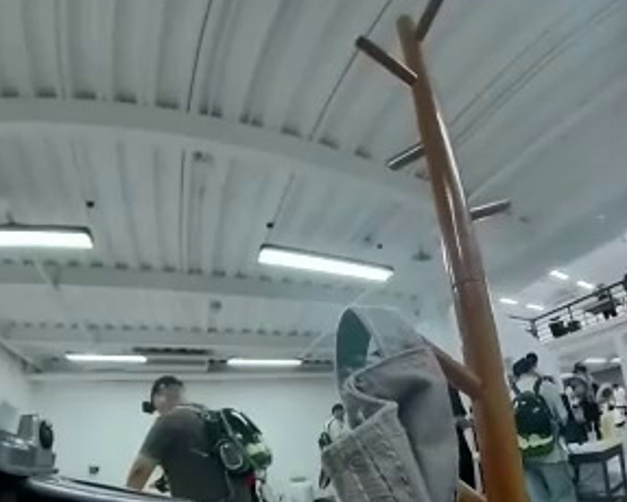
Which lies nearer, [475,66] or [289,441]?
[475,66]

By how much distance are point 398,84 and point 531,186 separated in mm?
1523

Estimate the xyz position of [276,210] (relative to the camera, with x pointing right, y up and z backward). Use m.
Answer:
(-0.310, 0.337, -2.951)

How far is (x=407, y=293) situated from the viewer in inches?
169.00

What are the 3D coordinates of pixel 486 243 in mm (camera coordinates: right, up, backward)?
(1749, 156, -3182)

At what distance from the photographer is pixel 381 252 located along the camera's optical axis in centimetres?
347.5

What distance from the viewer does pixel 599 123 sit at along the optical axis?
73.53 inches

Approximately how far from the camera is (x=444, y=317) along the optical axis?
396.5cm

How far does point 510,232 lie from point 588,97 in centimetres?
157.1

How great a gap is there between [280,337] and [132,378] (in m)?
2.507

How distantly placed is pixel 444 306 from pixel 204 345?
356.7 cm

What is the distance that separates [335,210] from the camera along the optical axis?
2954 millimetres

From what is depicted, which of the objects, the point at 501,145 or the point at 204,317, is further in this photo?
the point at 204,317

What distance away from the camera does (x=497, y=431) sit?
0.195 m

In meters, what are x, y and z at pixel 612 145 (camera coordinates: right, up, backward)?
(2.191, 1.026, -1.975)

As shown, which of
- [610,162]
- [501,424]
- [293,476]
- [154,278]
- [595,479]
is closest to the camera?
[501,424]

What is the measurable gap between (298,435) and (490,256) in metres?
3.856

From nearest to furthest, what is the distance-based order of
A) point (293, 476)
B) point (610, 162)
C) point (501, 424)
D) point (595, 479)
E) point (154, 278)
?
point (501, 424), point (595, 479), point (610, 162), point (154, 278), point (293, 476)

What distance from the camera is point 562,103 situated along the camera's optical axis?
1822 mm

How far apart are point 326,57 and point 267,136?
0.607 meters

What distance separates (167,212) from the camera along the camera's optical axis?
2924 mm

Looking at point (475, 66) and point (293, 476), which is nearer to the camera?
point (475, 66)

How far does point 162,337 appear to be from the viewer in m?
4.979
